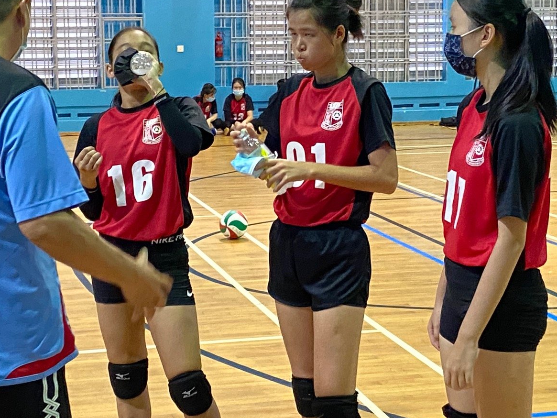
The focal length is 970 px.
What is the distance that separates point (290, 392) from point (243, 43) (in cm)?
1357

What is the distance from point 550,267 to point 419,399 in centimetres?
325

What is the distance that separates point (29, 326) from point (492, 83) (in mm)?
1586

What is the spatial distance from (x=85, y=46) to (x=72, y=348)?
15563mm

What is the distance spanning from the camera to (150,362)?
597 cm

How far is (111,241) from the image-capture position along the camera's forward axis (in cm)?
398

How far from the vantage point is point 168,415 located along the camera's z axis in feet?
16.7

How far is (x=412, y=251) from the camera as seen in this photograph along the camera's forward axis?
8.73 m

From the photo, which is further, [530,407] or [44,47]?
[44,47]

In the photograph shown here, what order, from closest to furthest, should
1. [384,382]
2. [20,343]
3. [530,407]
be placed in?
[20,343] < [530,407] < [384,382]

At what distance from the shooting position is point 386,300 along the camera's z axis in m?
7.19

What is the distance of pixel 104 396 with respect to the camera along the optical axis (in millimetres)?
5345

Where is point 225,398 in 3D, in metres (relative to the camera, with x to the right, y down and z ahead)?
(-0.29, 1.02, 5.28)

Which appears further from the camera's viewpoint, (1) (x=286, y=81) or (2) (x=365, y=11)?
(2) (x=365, y=11)

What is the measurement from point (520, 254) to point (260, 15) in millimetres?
15863

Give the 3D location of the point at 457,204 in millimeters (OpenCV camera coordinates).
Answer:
(569, -15, 3082)

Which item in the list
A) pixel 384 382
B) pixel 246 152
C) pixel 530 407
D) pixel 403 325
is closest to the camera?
pixel 530 407

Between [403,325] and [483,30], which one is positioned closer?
[483,30]

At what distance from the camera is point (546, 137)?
294 cm

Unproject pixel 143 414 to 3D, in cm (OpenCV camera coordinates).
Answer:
(-56, 85, 405)

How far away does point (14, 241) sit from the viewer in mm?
2490

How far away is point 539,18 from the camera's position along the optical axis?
3.00 metres

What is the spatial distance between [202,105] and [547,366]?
1163 cm
